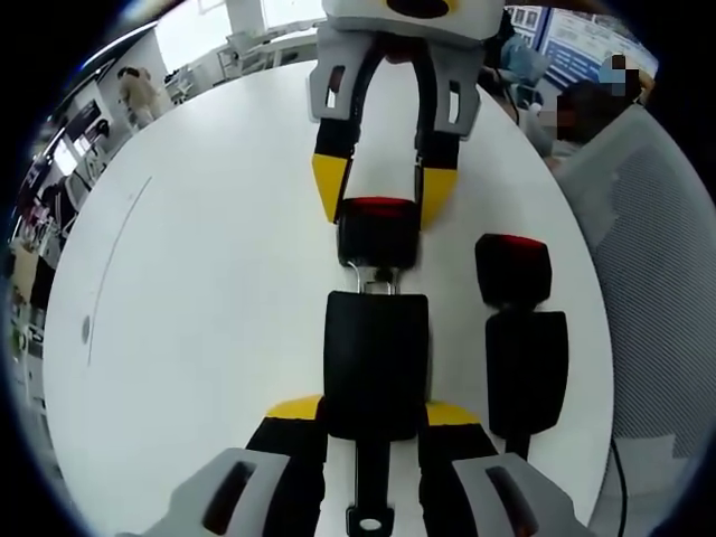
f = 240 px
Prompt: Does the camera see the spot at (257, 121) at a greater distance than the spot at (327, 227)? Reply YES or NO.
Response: YES

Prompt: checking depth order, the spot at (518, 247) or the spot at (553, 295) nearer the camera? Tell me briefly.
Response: The spot at (518, 247), by the look of it.

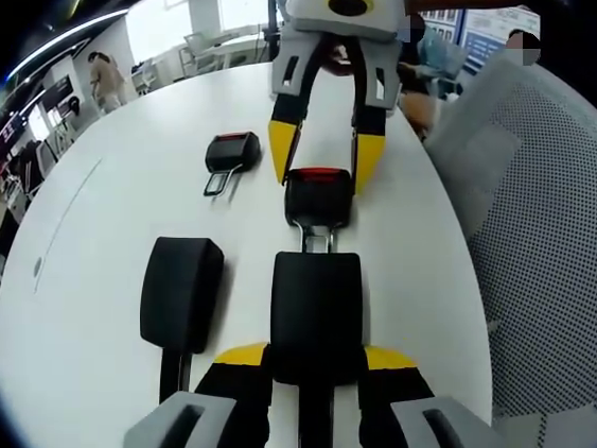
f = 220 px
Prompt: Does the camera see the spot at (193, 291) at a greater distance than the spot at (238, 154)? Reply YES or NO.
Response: NO

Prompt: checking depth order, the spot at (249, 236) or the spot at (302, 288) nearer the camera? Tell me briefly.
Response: The spot at (302, 288), by the look of it.

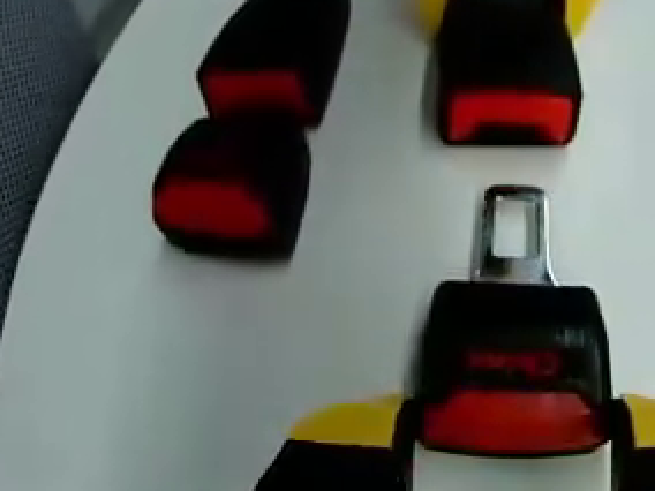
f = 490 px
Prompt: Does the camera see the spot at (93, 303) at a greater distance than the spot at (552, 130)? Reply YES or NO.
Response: YES

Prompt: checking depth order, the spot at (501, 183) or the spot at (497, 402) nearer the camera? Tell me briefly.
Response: The spot at (497, 402), by the look of it.

